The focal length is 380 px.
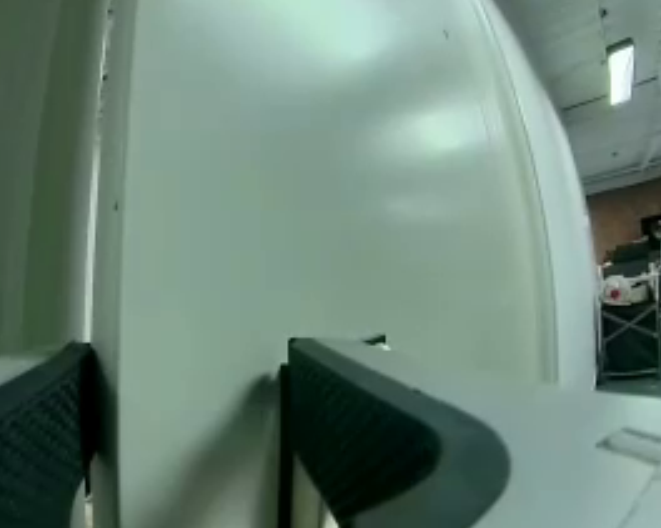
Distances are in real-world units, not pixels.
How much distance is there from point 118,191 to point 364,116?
0.109m

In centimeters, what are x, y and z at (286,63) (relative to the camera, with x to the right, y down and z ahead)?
(-1.2, -6.8, 11.8)

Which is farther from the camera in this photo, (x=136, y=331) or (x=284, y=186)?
(x=284, y=186)

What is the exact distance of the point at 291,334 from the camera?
0.390 ft

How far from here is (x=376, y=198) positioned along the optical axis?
0.156 m

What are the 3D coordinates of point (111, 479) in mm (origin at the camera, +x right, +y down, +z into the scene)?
(-46, 54, 78)

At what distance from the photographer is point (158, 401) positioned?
0.278ft

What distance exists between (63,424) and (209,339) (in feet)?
0.136

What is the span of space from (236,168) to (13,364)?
7.5 cm

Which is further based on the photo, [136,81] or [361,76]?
[361,76]

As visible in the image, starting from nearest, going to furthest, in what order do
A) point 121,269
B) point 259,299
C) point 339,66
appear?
point 121,269
point 259,299
point 339,66

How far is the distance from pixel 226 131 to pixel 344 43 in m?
0.082

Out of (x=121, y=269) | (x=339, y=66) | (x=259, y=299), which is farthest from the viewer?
(x=339, y=66)

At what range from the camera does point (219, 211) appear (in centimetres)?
9.8

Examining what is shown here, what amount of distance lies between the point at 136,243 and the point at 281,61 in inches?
3.17

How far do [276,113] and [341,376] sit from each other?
3.11 inches

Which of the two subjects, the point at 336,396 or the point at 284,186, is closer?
the point at 336,396

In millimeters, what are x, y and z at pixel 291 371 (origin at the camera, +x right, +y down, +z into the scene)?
(-9, 29, 106)

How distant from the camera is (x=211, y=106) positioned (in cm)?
9.5

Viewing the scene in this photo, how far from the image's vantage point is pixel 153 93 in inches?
3.22

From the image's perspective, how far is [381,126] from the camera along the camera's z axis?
0.164m

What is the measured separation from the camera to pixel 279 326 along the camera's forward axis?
11.5cm

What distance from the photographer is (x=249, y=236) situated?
0.106m
